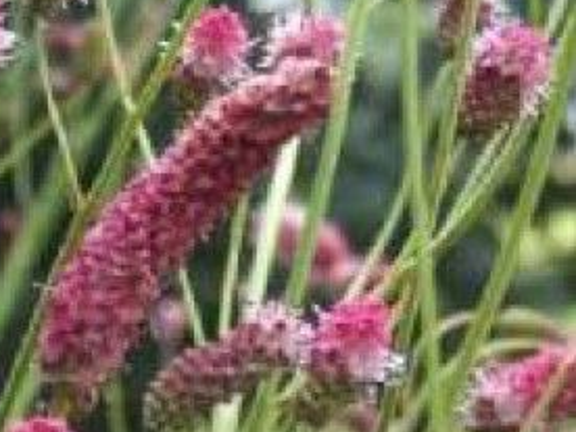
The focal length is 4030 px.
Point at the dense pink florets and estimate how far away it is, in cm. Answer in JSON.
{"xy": [170, 220], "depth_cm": 50.4}
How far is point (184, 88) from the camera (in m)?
0.61
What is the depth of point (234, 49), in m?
0.60
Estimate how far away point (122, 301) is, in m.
0.50
